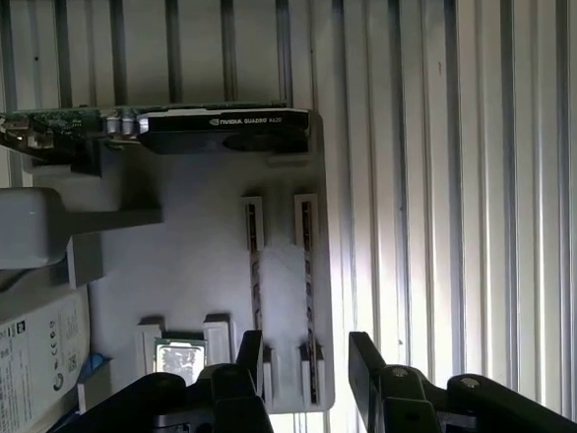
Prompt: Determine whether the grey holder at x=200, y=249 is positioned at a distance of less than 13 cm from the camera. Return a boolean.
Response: False

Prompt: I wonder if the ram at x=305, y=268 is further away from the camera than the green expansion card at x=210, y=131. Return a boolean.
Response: True

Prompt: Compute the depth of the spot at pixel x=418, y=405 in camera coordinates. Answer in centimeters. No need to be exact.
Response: 9 cm.

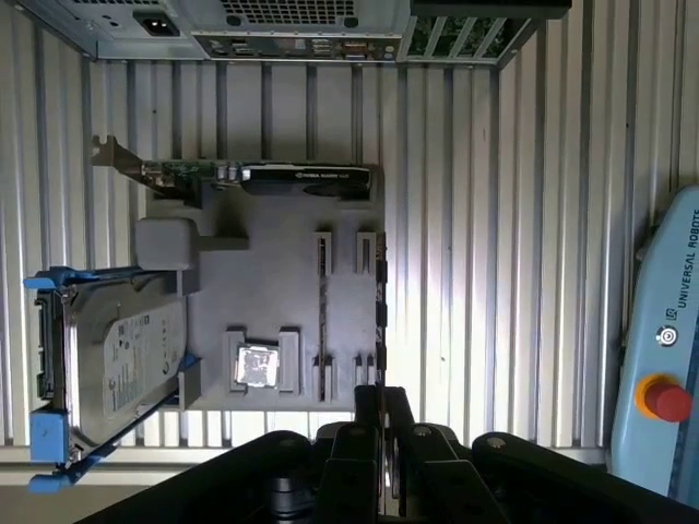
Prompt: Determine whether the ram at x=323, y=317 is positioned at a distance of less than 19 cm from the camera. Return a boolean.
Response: False

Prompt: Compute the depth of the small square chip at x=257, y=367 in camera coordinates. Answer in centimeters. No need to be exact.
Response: 37 cm.

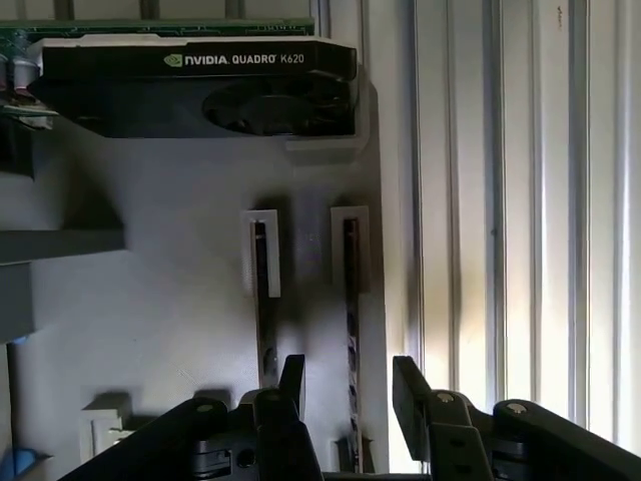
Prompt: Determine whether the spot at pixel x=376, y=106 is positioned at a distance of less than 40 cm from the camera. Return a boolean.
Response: True

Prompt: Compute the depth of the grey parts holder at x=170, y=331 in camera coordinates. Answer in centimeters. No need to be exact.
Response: 18 cm.

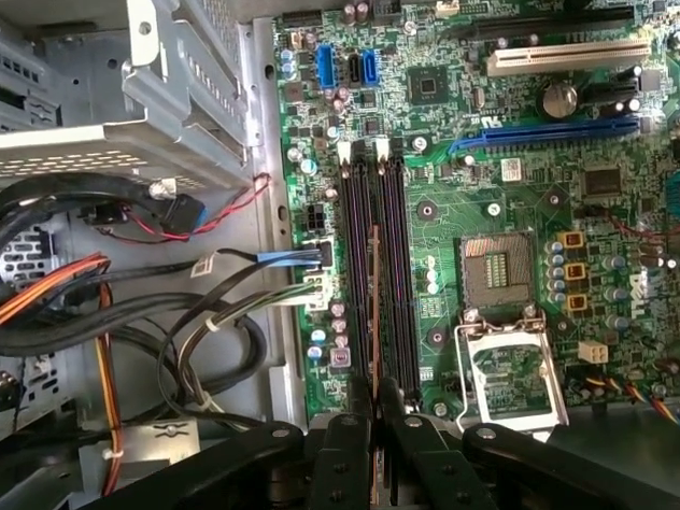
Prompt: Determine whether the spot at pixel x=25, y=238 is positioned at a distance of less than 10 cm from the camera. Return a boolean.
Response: False

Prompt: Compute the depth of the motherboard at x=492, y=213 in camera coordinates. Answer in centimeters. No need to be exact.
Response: 24 cm.

